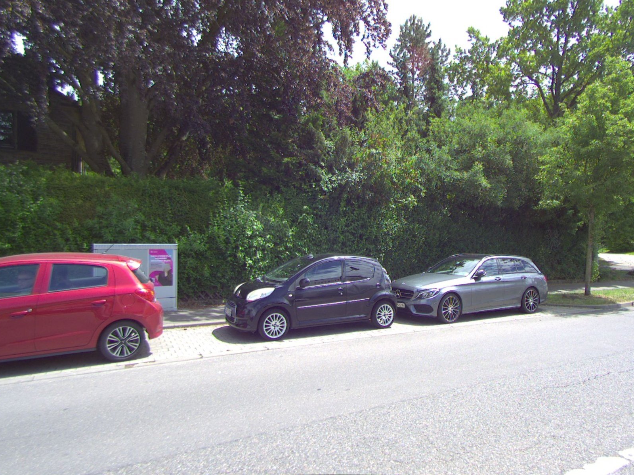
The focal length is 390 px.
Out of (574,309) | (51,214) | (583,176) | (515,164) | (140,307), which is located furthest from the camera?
(515,164)

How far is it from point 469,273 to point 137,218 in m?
7.94

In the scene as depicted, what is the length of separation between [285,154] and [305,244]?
334 cm

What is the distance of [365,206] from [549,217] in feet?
30.2

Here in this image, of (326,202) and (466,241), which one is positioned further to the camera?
(466,241)

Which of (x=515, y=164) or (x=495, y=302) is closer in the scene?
(x=495, y=302)

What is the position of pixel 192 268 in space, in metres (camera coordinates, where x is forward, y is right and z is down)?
(10.24, -3.17, 0.76)

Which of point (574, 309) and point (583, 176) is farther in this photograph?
point (583, 176)

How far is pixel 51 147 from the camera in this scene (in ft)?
54.0

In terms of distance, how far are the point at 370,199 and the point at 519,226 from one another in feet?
23.5

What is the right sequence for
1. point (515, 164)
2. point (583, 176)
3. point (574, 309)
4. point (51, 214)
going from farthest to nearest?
point (515, 164), point (583, 176), point (574, 309), point (51, 214)

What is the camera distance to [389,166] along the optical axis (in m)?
12.5

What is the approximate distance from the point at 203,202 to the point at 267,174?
226 centimetres

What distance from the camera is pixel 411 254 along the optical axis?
527 inches

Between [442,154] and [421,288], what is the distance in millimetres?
6765

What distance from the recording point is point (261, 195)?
11808 mm

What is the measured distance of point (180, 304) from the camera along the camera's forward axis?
32.8 ft

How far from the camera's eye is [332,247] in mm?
11934

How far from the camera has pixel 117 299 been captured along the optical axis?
567 cm

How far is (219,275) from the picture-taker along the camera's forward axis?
10556mm

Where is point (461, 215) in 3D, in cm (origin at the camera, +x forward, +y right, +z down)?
(1460, 553, -82)

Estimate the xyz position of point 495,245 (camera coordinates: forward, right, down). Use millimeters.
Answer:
(15196, 7145, 311)

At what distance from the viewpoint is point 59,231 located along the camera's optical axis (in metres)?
9.02
